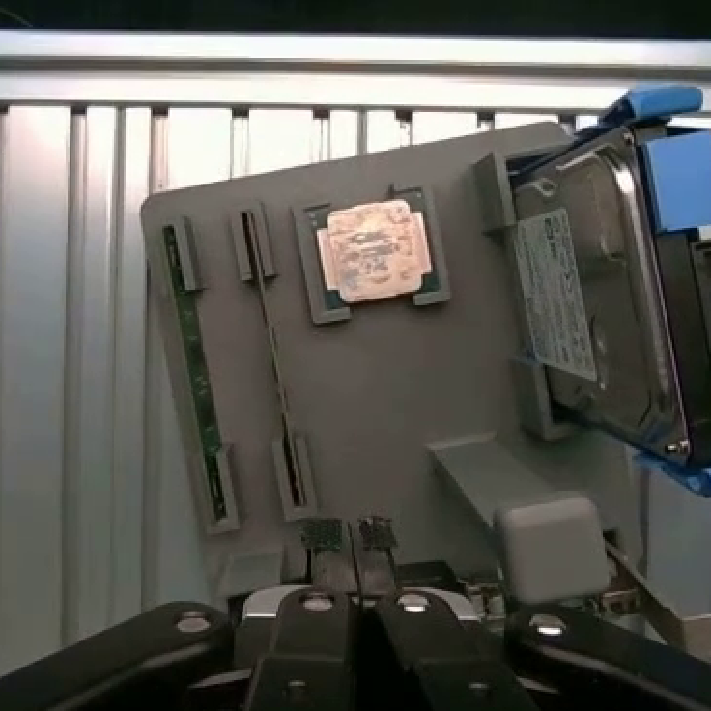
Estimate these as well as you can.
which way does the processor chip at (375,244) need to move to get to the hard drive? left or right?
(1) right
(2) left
1
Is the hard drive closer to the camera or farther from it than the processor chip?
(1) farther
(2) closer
2
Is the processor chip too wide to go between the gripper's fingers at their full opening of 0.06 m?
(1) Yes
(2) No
2
